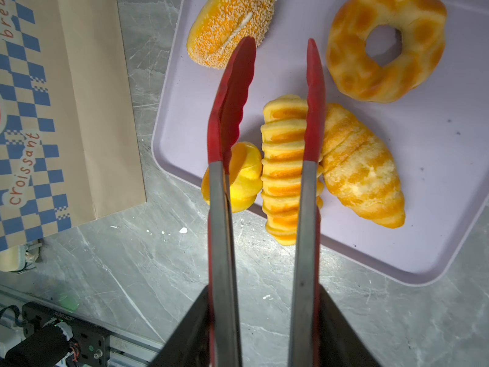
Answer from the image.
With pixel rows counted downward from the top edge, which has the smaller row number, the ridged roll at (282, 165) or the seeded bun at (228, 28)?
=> The seeded bun
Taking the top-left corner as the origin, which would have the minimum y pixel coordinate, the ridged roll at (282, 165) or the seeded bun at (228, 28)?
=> The seeded bun
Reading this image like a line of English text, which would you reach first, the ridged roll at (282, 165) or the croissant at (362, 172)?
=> The ridged roll
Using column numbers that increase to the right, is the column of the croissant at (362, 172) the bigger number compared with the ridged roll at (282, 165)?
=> Yes
